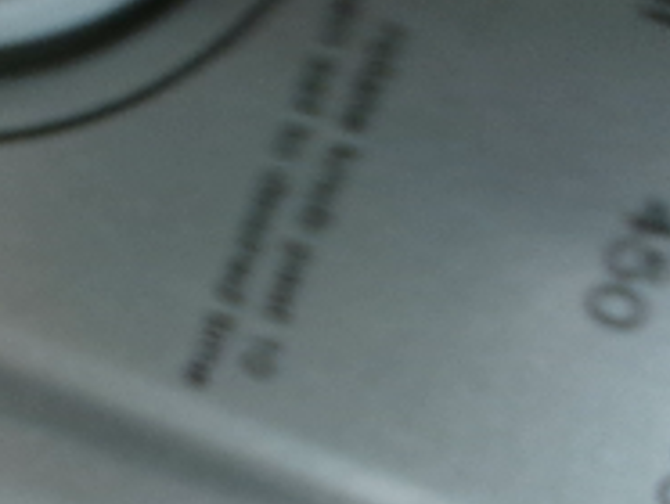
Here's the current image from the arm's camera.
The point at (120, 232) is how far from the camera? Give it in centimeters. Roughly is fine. 5
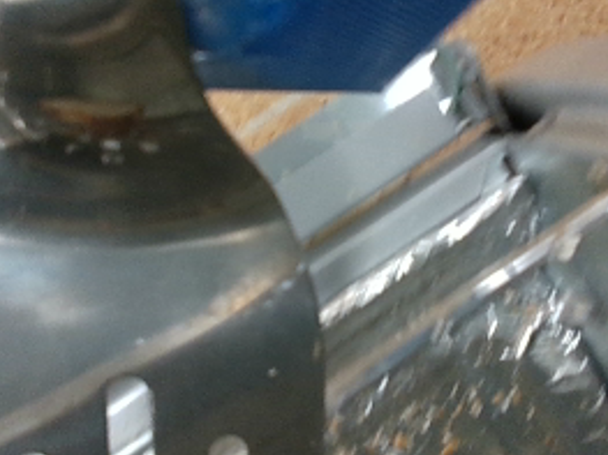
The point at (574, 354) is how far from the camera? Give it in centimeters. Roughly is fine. 17
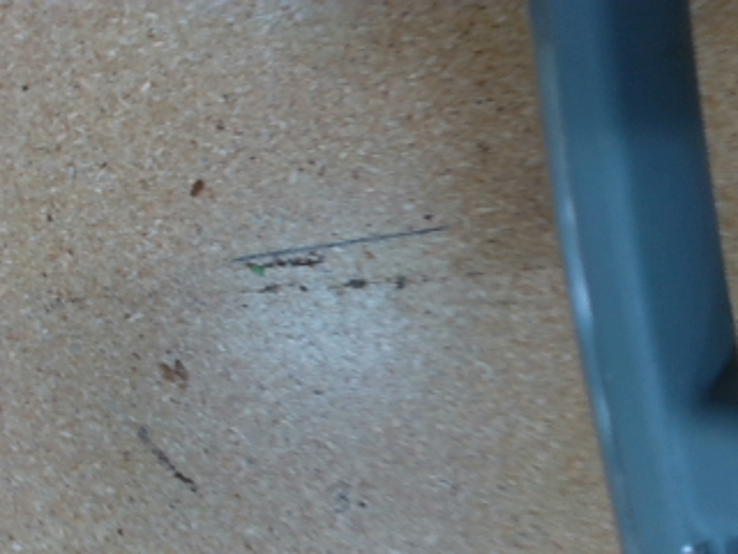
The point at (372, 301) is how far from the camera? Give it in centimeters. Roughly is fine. 20
